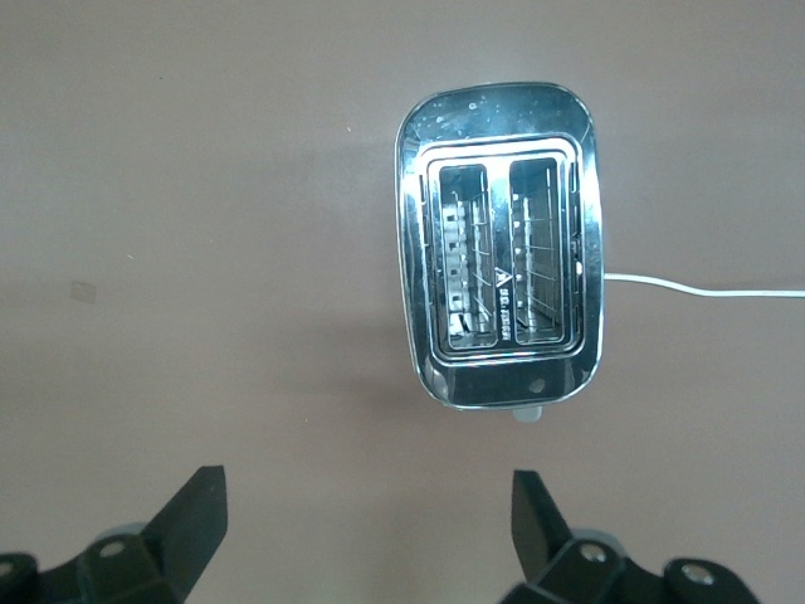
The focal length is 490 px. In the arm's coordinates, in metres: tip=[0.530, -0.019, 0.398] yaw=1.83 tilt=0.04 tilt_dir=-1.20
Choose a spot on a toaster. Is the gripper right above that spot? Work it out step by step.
Toaster: at (499, 379)
Where the gripper would land: (407, 313)
Offset right in the image ≈ 0.078 m
Offset up in the image ≈ -0.028 m
Image right, in the arm's axes = (cos(yaw), sin(yaw)) = (cos(1.83), sin(1.83)) = (-0.256, 0.967)
Image up, in the arm's axes = (-sin(yaw), cos(yaw)) = (-0.967, -0.256)
Move = offset right × image right + offset up × image up = 0.078 × (-0.256, 0.967) + (-0.028) × (-0.967, -0.256) = (0.007, 0.083) m
Target = tip + move = (0.530, -0.019) + (0.007, 0.083) = (0.537, 0.064) m
Distance to move = √(0.007² + 0.083²) = 0.083 m
Lined up (within 0.02 m)? 0.083 ≥ 0.02, so no
